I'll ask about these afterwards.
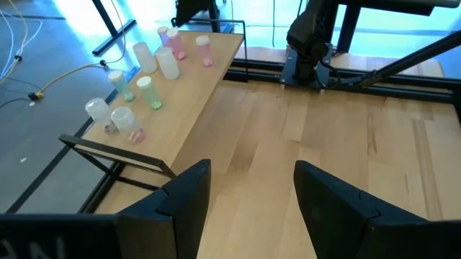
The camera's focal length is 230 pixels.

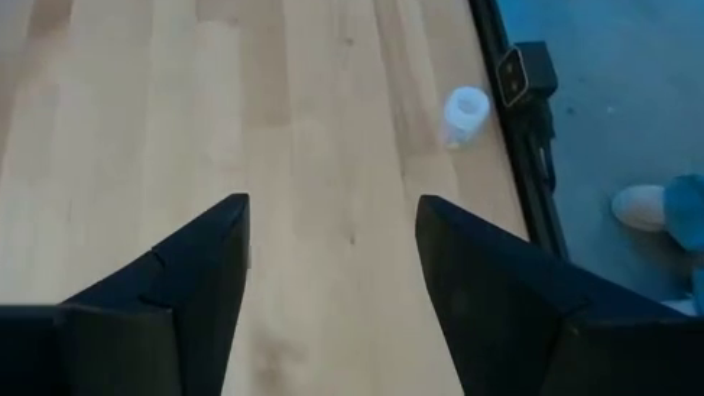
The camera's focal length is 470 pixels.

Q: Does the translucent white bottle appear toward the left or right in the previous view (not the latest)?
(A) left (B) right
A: (A)
